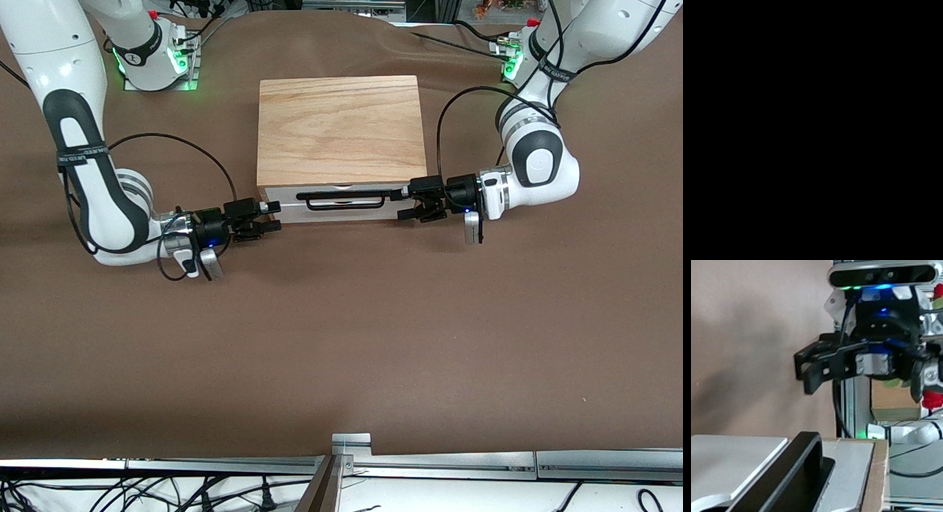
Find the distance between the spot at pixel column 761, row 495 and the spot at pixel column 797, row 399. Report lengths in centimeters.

79.4 centimetres

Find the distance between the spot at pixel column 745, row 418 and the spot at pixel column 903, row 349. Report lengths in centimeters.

26.6 centimetres

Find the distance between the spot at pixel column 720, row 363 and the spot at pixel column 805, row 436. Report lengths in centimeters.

28.6 centimetres

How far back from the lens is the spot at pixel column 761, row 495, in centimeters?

18.8 centimetres

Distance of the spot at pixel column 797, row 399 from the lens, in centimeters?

98.1 centimetres

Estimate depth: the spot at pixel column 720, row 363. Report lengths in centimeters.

53.9 centimetres

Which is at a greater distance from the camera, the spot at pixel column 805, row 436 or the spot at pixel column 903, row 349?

the spot at pixel column 903, row 349

